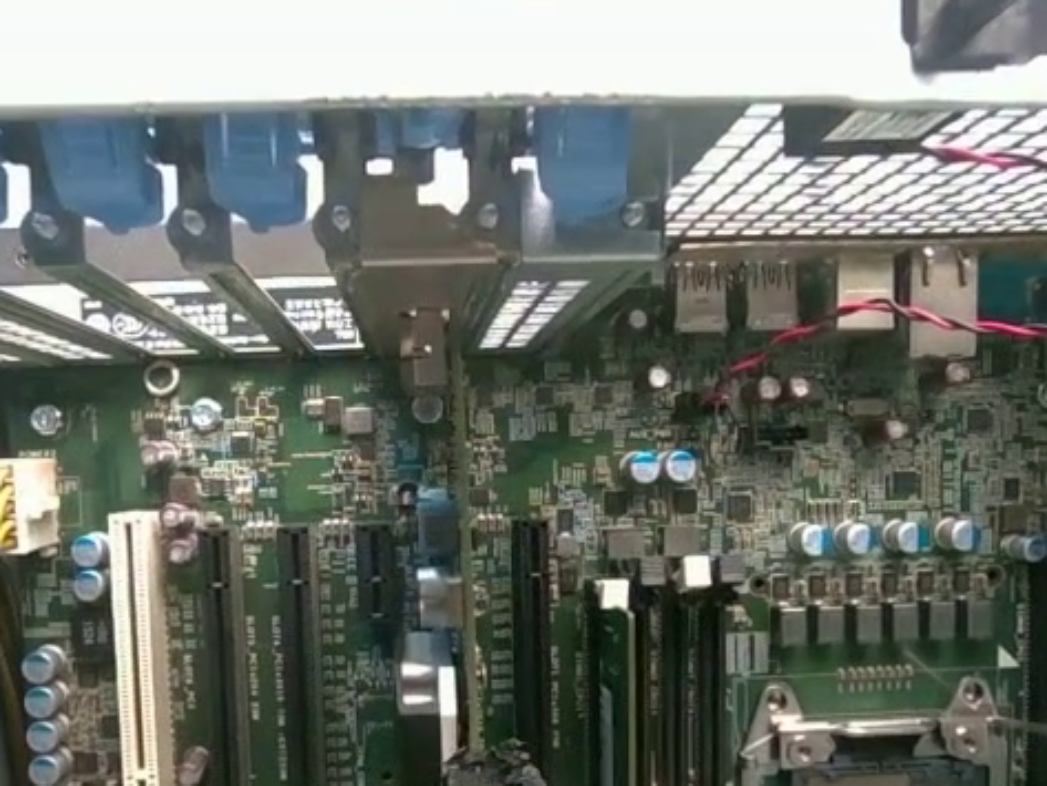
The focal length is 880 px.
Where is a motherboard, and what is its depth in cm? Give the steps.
Position in the image: (678, 583)
Endpoints: (25, 586), (1024, 620)
Apparent size = √((1024 − 25)² + (620 − 586)²) = 1000 px
True size ≈ 27.3 cm
Depth = focal length × true size ÷ apparent size = 880 × 27.3 ÷ 1000 = 24.0 cm
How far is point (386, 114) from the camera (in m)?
0.112
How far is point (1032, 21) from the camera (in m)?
0.082
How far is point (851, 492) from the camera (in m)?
0.236
